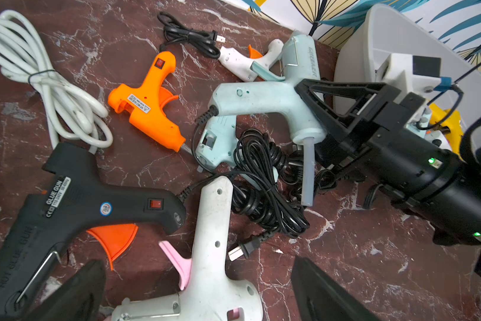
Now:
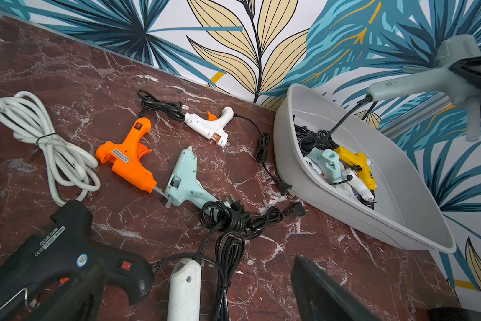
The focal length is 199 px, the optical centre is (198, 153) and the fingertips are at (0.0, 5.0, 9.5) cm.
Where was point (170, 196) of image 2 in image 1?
[203, 158]
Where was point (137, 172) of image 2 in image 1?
[161, 125]
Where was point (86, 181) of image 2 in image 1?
[95, 134]
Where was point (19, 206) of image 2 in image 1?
[18, 162]
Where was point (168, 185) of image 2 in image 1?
[200, 143]
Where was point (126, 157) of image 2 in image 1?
[146, 106]
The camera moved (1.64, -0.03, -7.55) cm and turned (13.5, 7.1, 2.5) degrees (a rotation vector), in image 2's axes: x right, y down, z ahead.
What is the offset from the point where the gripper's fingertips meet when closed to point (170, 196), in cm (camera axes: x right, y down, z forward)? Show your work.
In image 1: (203, 158)
Lens distortion: small, but non-square pixels can throw off triangulation
Depth ≈ 31.2 cm
Right of the camera ≈ -4.3 cm
Down from the camera ≈ 6.3 cm
From the fingertips = (right, down, depth) - fingertips = (-4.3, 6.3, 31.2) - (0.0, 5.0, 9.5) = (-4.3, 1.3, 21.7) cm
Is that point where the fingertips would close? no
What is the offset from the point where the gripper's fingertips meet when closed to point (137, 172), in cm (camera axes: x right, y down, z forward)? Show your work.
In image 1: (161, 125)
Lens distortion: small
Without the rotation = (161, 125) rotated by (-13.5, -7.1, -2.5) degrees = (135, 174)
Disparity in x = 135 - 137 = -2 px, too small to triangulate
Depth ≈ 30.7 cm
Right of the camera ≈ -9.4 cm
Down from the camera ≈ 2.7 cm
From the fingertips = (right, down, depth) - fingertips = (-9.4, 2.7, 30.7) - (0.0, 5.0, 9.5) = (-9.4, -2.3, 21.2) cm
Is that point where the fingertips would close? no
